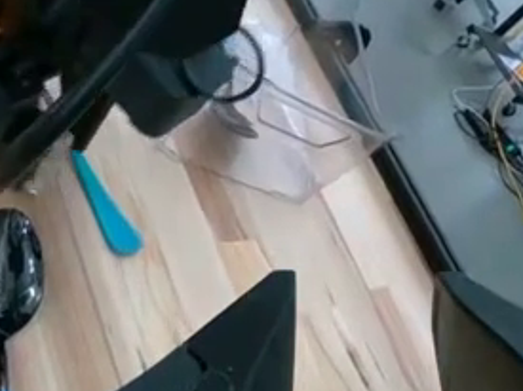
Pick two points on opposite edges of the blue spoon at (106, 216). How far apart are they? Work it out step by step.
True size ≈ 6.5 cm
Edges: (76, 173), (133, 254)
Apparent size = √((133 − 76)² + (254 − 173)²) = 99 px
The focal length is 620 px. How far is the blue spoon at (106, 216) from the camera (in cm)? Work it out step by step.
Depth = focal length × true size / apparent size = 620 × 6.5 / 99 = 40.7 cm
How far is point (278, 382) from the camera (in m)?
0.08
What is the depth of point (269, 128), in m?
0.54
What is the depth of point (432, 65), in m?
3.29
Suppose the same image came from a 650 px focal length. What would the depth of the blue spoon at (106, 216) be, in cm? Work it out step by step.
Depth = focal length × true size / apparent size = 650 × 6.5 / 99 = 42.7 cm
